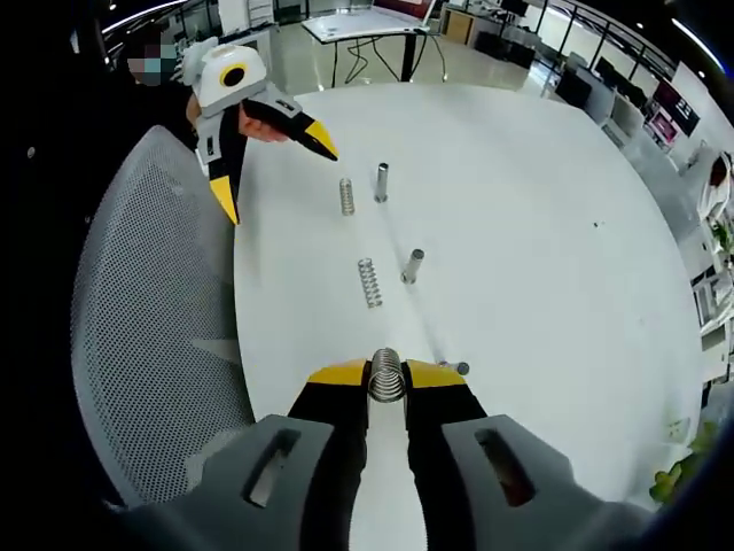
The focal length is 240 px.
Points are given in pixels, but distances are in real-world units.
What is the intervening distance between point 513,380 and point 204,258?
39.0 cm

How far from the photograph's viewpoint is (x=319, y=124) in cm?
22.1

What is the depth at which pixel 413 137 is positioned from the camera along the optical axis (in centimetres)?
39.7

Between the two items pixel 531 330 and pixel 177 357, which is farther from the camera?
pixel 531 330

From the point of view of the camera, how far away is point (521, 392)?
209 millimetres

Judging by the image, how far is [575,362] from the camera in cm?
22.1

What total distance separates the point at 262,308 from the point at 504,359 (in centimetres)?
27.3

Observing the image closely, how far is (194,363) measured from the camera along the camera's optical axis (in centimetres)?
18.8

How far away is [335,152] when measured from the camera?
0.760 feet

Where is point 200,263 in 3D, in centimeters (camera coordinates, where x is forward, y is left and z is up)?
(23.9, 21.5, 0.2)

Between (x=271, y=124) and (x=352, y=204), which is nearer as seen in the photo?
(x=271, y=124)

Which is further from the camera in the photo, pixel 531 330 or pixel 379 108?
pixel 379 108

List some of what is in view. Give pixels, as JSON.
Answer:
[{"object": "spring", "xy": [387, 374]}]

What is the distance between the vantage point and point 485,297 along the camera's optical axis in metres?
0.262

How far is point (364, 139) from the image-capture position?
1.271 feet

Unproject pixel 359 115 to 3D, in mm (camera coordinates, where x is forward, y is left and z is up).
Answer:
(426, 35, 304)

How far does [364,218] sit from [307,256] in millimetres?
86

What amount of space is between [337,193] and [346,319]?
0.580ft
